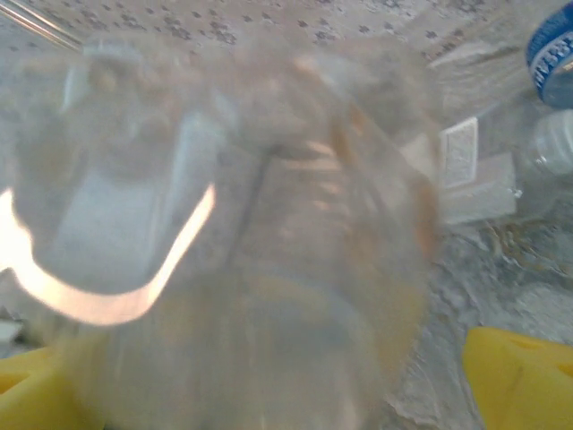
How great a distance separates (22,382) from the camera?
0.067 metres

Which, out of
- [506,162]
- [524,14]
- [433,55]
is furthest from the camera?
[433,55]

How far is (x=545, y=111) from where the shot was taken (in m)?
0.270

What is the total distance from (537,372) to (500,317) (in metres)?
0.211

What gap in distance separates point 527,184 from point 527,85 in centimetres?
10.3

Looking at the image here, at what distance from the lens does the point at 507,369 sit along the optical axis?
76mm

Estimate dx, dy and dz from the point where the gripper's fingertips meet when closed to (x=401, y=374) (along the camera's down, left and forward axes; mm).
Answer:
(98, -95, 199)

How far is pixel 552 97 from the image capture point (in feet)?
0.777

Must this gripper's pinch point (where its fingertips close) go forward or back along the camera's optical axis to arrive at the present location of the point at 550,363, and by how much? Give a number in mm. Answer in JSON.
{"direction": "back", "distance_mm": 24}

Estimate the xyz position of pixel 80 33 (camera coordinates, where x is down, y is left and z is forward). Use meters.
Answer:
(-0.352, 0.402, 0.670)

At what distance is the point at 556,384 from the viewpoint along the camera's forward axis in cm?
6.3

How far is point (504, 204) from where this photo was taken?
267mm

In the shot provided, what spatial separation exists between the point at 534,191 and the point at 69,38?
2.636ft

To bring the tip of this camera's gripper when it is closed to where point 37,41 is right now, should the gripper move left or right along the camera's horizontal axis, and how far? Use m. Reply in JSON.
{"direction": "left", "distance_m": 0.479}

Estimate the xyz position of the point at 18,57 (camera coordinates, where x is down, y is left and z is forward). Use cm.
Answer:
(-29.2, 49.9, 64.2)

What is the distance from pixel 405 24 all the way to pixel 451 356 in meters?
0.396

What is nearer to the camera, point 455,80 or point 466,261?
point 466,261

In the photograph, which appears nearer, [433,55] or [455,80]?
[455,80]

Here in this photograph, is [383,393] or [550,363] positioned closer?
[550,363]

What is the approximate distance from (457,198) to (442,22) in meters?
0.285

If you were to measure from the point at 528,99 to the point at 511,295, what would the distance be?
170 mm

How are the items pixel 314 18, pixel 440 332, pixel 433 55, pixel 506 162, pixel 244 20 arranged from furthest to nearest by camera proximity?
pixel 244 20 → pixel 314 18 → pixel 433 55 → pixel 440 332 → pixel 506 162

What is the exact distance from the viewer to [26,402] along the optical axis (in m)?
0.063

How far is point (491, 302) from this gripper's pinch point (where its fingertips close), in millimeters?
223

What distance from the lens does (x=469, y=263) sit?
0.284 m

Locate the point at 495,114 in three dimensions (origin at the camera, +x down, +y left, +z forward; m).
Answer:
(-0.078, -0.160, 0.267)

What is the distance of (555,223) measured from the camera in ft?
0.793
